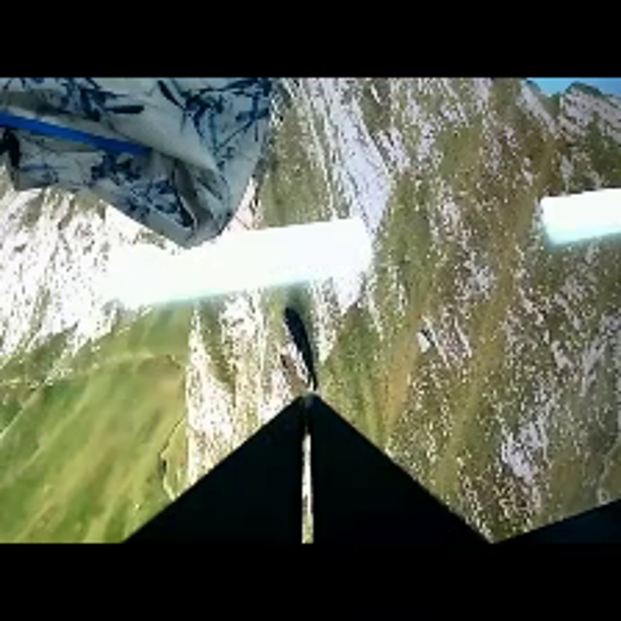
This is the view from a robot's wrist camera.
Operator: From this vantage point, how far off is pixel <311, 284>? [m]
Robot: Close to 0.572 m.
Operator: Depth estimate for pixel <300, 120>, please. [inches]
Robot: About 24.5 in.
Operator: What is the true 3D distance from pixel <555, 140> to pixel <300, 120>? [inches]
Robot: I get 10.9 in.
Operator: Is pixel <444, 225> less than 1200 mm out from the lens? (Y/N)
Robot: Y
